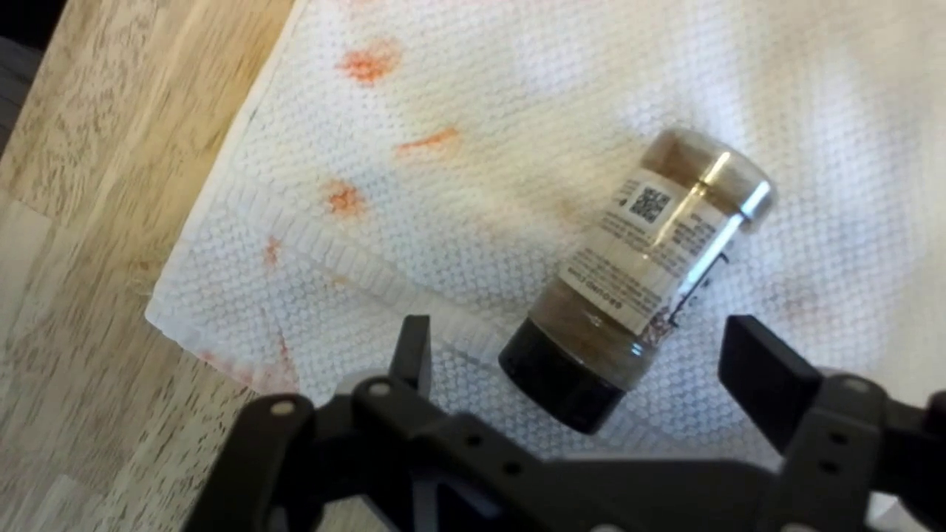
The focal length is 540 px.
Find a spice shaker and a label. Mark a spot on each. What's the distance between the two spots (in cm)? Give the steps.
Spice shaker: pixel (695, 196), depth ≈ 16.9 cm
Label: pixel (645, 259), depth ≈ 17.1 cm
Difference across the image ≈ 2.5 cm
Depth difference = 17.1 - 16.9 = 0.2 cm
Distance = √(difference across the image² + depth difference²) = √(2.5² + 0.2²) = 2.5 cm
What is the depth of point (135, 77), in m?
0.219
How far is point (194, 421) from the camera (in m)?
0.235
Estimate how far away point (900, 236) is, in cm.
20.6
